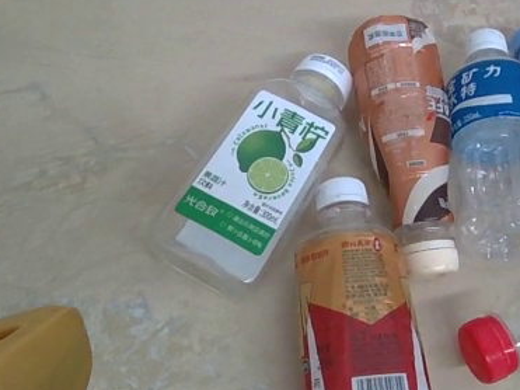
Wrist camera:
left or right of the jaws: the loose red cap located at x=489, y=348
Right, I think.
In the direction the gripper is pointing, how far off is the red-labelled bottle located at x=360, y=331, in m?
About 0.114 m along the axis.
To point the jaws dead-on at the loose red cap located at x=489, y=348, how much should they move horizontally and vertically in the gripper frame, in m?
Shift 0.077 m right and 0.154 m down.
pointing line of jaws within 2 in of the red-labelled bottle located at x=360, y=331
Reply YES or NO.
NO
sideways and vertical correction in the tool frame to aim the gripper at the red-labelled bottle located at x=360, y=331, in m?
Move 0.010 m right and 0.123 m down.
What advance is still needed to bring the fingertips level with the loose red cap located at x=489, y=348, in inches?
5.2 in along the approach axis.
